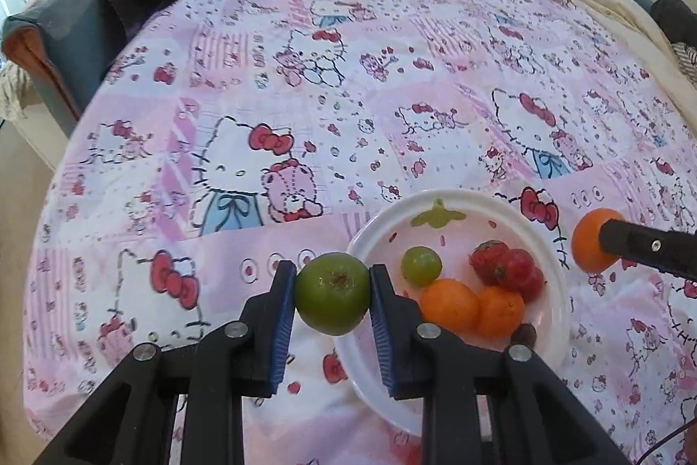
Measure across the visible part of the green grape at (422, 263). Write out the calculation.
Physical span ≈ 3.0 cm
Edges: (405, 280), (435, 251)
Span in the image = sqrt((435 - 405)^2 + (280 - 251)^2) = 42 px
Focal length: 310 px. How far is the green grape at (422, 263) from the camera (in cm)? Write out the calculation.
Distance = focal length * physical span / span in the image = 310 * 3.0 / 42 = 22.1 cm
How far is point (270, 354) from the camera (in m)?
0.071
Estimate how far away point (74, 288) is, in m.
0.183
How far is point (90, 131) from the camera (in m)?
0.240
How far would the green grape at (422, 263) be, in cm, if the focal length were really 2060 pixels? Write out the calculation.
Distance = focal length * physical span / span in the image = 2060 * 3.0 / 42 = 147.1 cm
